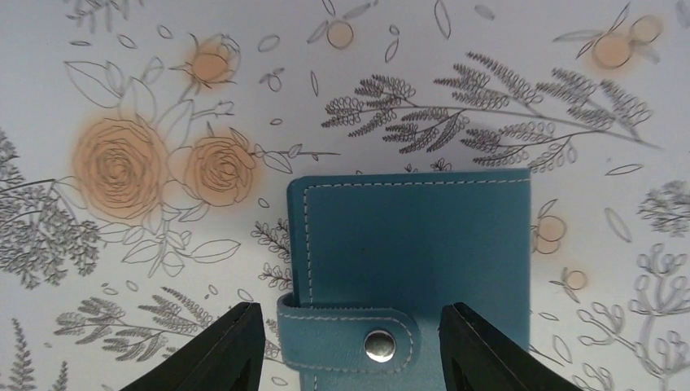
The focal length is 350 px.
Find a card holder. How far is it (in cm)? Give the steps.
Position in the image: (410, 240)
Edges: (293, 281), (529, 279)
Size in pixels = sqrt((529 - 293)**2 + (281 - 279)**2) = 236 px
True size ~ 7.4 cm
Depth = focal length * true size / size in pixels = 350 * 7.4 / 236 = 11.0 cm
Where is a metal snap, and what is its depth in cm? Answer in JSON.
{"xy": [379, 341], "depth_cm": 10.7}
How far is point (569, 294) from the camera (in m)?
0.12
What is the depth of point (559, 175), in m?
0.12
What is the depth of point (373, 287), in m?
0.11
